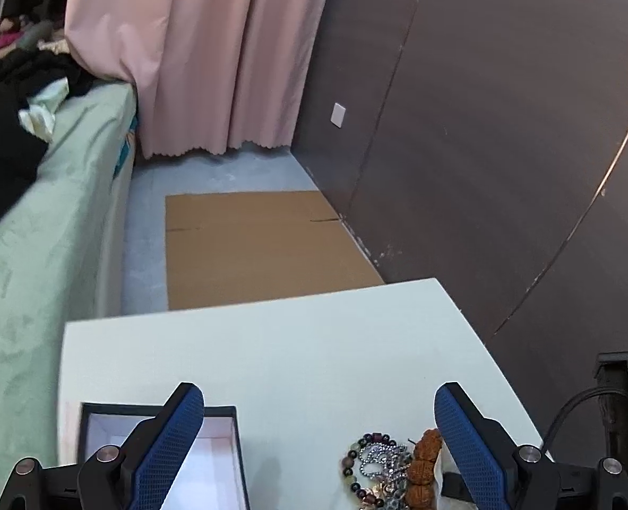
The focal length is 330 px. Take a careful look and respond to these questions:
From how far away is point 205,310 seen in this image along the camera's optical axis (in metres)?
0.307

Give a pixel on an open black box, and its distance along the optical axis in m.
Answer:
[208, 500], 0.170 m

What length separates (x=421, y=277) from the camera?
3.068ft

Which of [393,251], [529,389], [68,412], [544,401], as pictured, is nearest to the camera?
[68,412]

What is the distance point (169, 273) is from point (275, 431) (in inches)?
32.18

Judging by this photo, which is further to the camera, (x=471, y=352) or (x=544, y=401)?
(x=544, y=401)

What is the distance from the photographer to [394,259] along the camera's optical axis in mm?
1050

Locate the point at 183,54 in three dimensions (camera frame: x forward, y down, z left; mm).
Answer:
(1082, -842, 527)

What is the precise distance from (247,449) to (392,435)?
0.124m

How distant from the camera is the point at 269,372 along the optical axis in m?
0.270

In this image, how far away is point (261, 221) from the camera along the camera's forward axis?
48.59 inches

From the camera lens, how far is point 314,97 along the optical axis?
147.3 centimetres

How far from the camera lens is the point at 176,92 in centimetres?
117.3

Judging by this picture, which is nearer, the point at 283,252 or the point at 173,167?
the point at 283,252

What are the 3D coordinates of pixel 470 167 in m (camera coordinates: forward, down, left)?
(0.740, -0.231, -0.389)

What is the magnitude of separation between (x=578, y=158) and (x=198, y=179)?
54.89 inches

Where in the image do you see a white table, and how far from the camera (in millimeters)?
[293, 352], 293 millimeters

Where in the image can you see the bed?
[12,287]

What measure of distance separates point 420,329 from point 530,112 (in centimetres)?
57.8

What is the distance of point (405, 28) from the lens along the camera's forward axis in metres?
0.863
